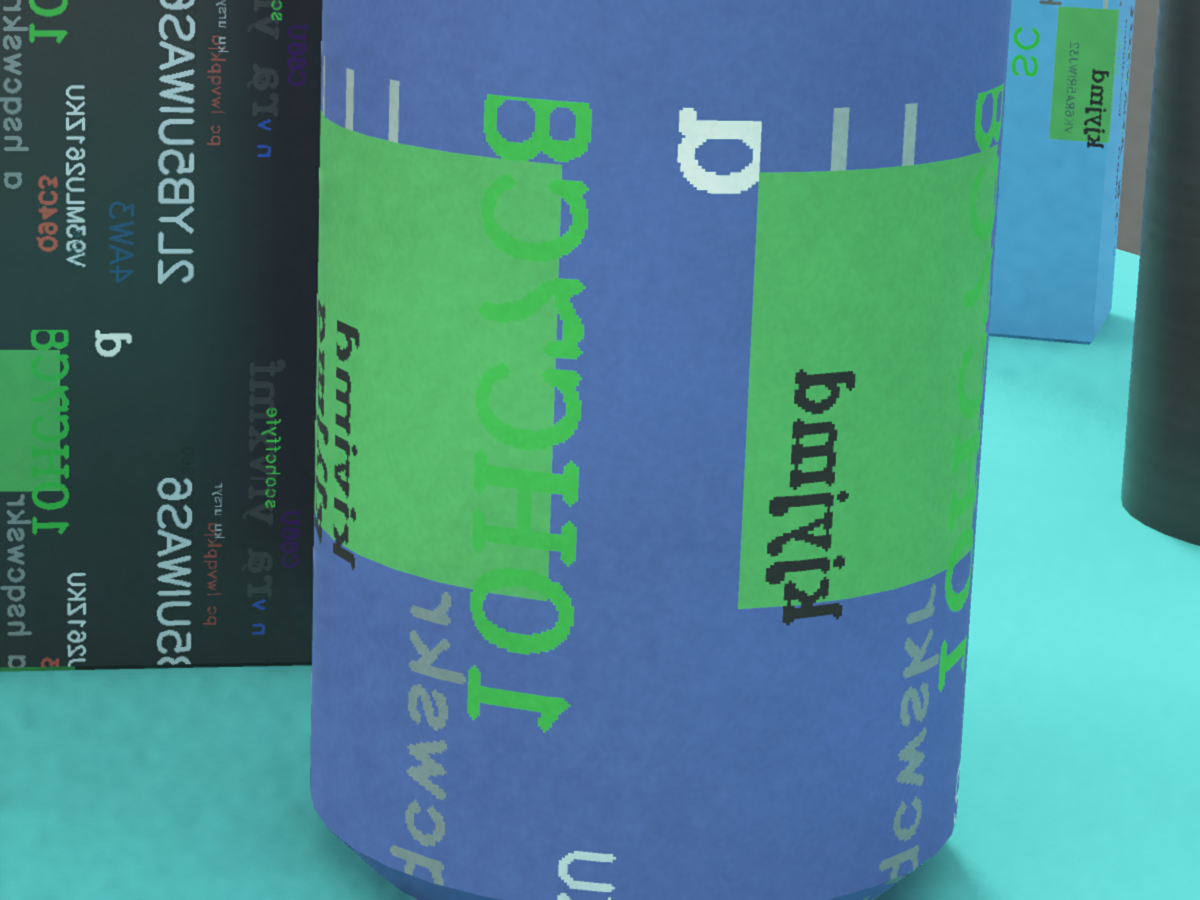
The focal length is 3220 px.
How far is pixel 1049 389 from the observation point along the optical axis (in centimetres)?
61.1

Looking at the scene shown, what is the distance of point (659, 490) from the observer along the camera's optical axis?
0.322 metres

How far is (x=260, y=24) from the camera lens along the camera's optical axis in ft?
1.335

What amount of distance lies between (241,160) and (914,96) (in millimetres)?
117

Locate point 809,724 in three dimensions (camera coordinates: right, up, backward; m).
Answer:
(0.022, -0.028, -0.333)

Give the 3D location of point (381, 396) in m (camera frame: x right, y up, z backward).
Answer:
(-0.023, 0.006, -0.334)

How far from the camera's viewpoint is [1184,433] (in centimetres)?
50.5

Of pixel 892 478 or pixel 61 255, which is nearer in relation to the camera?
pixel 892 478

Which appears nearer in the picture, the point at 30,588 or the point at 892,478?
the point at 892,478

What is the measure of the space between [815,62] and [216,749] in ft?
0.425

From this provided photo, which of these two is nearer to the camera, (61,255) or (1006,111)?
(61,255)

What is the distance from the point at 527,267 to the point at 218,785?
9.4 cm

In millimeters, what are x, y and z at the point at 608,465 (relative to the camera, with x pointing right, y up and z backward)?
(1, -2, -322)

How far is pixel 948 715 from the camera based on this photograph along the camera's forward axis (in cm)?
35.1

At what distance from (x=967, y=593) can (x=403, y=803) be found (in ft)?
0.216

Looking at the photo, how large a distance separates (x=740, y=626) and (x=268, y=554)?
0.371 ft

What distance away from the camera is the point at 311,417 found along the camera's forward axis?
1.379ft

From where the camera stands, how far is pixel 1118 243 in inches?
81.80

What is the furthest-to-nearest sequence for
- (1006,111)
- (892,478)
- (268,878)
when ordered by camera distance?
1. (1006,111)
2. (268,878)
3. (892,478)

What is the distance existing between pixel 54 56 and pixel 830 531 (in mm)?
132

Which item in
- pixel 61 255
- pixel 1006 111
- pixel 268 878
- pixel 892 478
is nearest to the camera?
pixel 892 478

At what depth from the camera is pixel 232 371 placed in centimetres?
41.7

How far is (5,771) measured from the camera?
385mm
